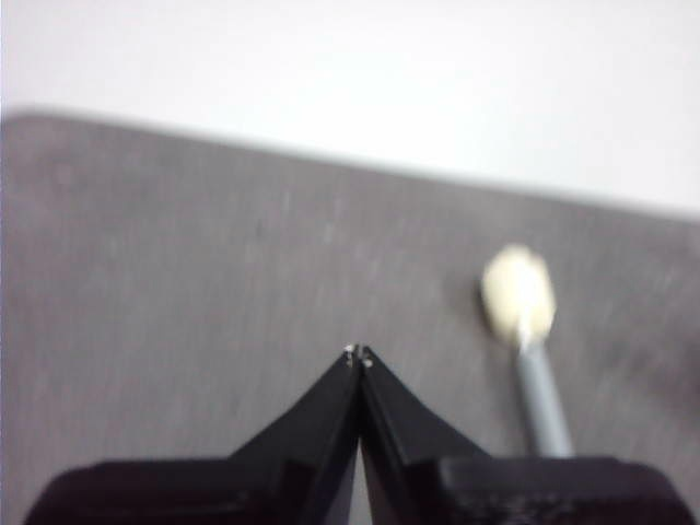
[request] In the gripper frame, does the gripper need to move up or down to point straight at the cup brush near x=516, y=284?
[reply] Down.
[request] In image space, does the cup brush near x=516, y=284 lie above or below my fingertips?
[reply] Above.
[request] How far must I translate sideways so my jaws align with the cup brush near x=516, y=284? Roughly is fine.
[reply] Right 15 centimeters.
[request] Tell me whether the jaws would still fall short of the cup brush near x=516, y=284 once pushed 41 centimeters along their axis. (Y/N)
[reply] N.
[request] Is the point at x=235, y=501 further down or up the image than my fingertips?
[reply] Down.
